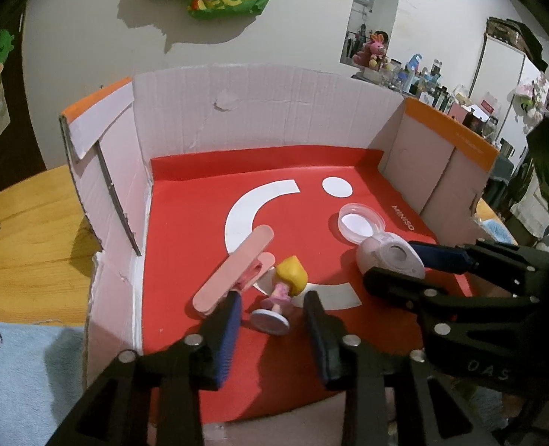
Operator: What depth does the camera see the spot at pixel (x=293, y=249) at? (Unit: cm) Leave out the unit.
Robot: 16.3
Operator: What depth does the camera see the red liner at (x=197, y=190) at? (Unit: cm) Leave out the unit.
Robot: 19.7
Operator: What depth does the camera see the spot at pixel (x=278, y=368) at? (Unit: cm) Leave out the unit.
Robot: 10.0
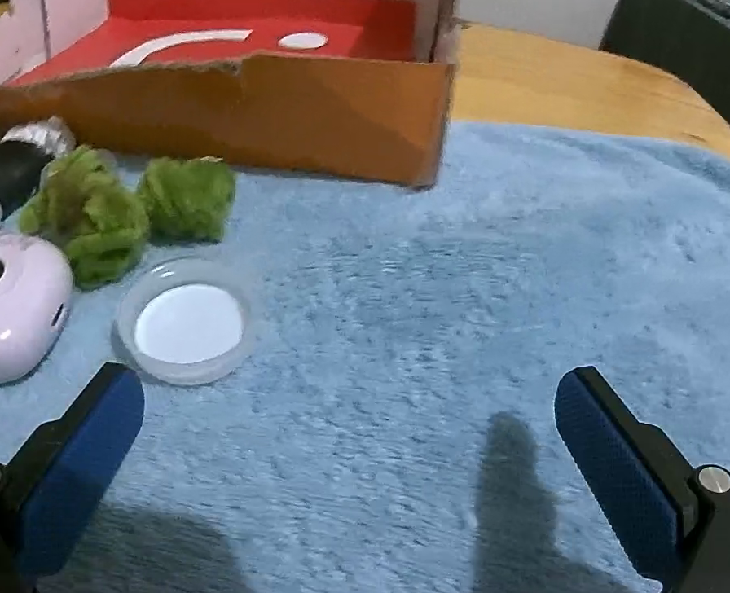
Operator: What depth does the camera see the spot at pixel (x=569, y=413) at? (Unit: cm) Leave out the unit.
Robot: 10.7
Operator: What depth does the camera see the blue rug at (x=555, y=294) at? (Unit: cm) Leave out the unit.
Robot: 16.6
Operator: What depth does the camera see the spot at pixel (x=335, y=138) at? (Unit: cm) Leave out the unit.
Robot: 18.7
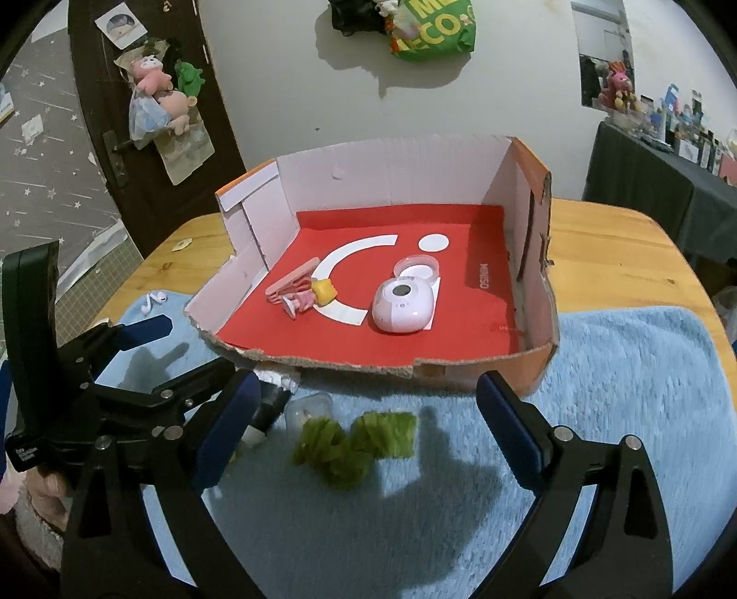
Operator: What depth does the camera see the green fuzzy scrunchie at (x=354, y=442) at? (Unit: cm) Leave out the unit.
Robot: 13.5
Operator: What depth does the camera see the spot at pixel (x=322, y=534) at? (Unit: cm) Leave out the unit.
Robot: 11.6
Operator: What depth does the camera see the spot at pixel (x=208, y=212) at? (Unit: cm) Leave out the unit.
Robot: 127.7
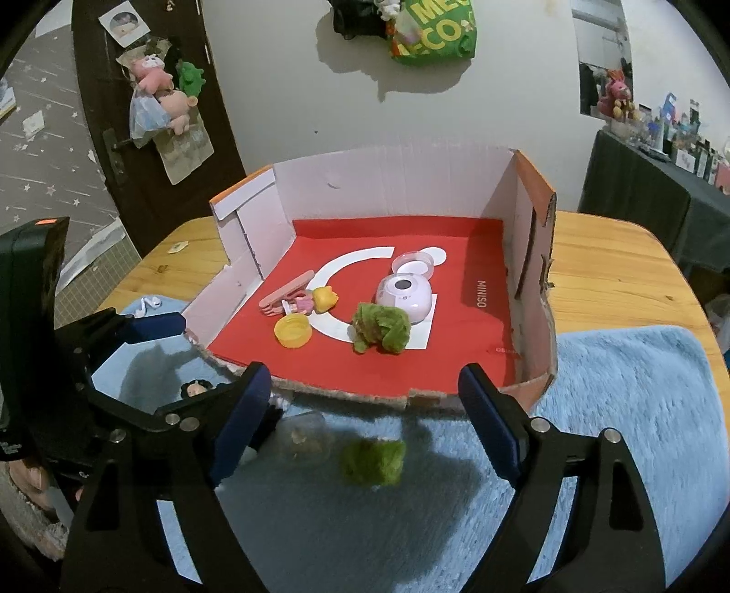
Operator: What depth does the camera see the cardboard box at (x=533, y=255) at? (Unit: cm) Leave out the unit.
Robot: 18.3
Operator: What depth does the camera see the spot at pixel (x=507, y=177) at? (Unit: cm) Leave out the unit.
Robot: 23.4
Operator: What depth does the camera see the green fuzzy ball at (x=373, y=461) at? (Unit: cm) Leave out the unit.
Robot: 12.8
